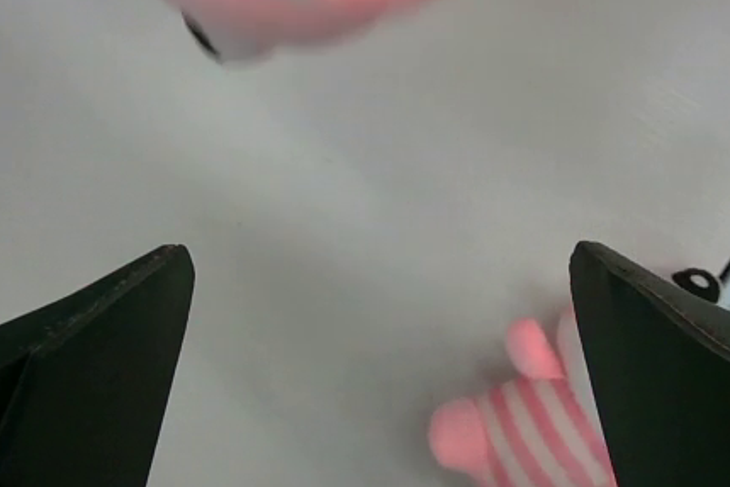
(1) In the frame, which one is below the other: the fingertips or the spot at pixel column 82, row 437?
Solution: the spot at pixel column 82, row 437
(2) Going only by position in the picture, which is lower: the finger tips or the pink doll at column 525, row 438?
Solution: the pink doll at column 525, row 438
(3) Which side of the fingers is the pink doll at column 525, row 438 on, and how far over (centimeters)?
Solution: right by 9
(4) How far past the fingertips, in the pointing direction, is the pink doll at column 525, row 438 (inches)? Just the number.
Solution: 2
